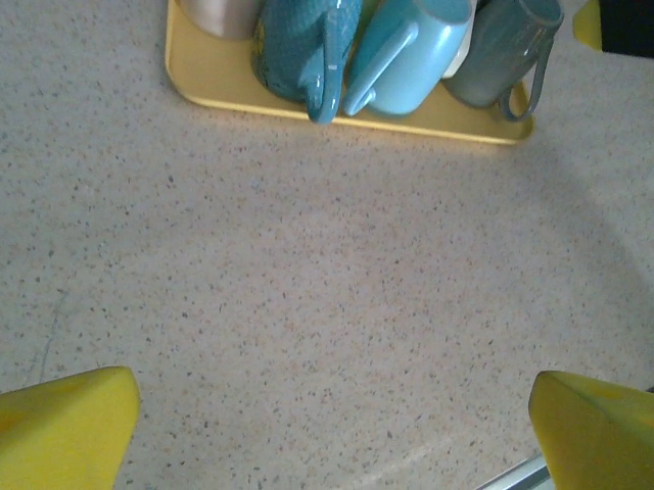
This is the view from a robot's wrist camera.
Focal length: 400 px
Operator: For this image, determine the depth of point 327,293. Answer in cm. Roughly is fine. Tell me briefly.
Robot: In camera coordinates, point 327,293 has a depth of 32 centimeters.
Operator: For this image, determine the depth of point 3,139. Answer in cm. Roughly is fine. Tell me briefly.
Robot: In camera coordinates, point 3,139 has a depth of 28 centimeters.
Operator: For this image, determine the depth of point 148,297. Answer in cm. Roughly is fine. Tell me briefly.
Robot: In camera coordinates, point 148,297 has a depth of 27 centimeters.
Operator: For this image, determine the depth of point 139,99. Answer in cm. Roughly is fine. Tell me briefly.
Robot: In camera coordinates, point 139,99 has a depth of 32 centimeters.
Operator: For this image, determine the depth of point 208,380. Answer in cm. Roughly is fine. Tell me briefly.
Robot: In camera coordinates, point 208,380 has a depth of 27 centimeters.
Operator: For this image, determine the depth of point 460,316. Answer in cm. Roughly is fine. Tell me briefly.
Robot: In camera coordinates, point 460,316 has a depth of 35 centimeters.
